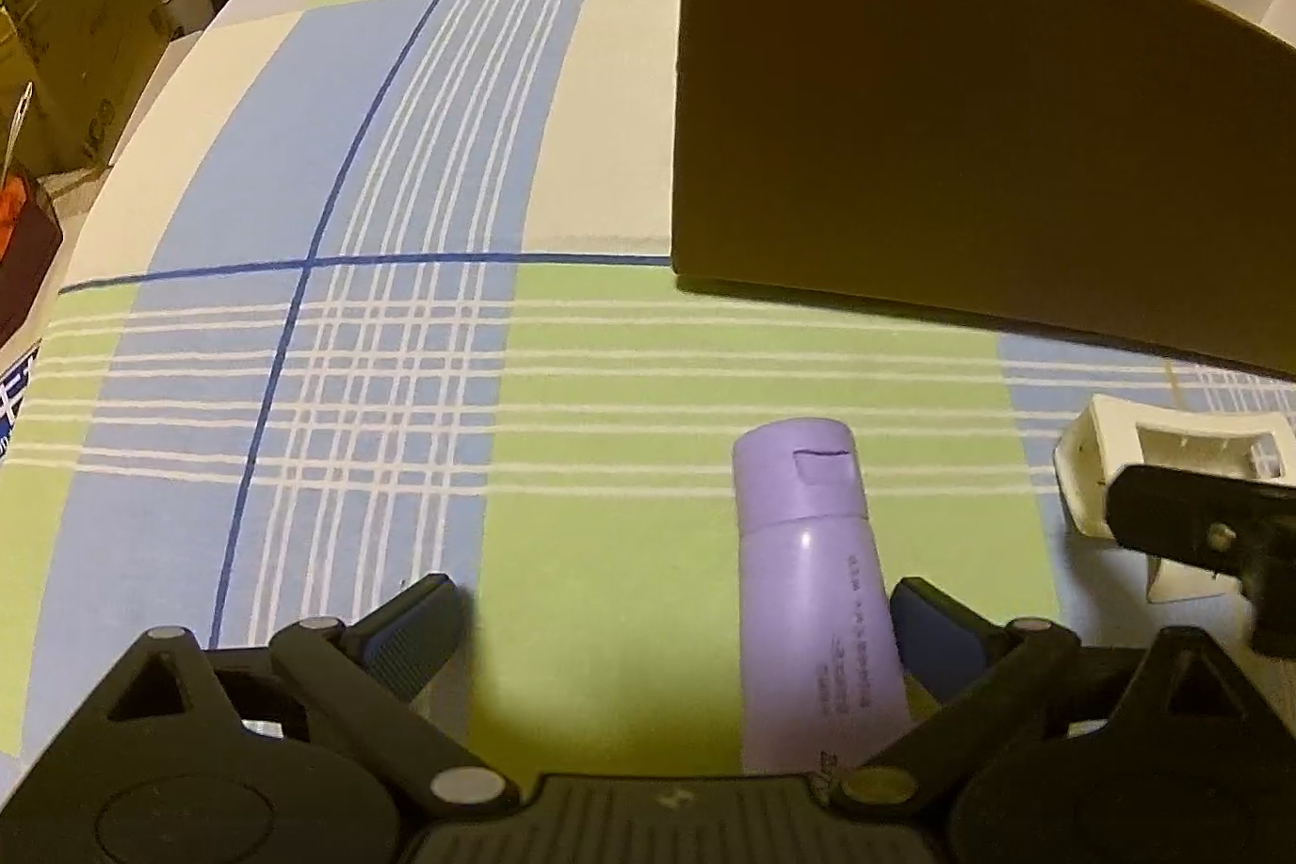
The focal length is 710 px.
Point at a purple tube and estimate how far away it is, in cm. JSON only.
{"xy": [822, 680], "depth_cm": 12.3}
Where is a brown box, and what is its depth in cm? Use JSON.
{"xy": [989, 64], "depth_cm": 12.0}
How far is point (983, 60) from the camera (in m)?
0.119
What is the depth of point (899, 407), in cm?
18.7
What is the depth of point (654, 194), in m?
0.218
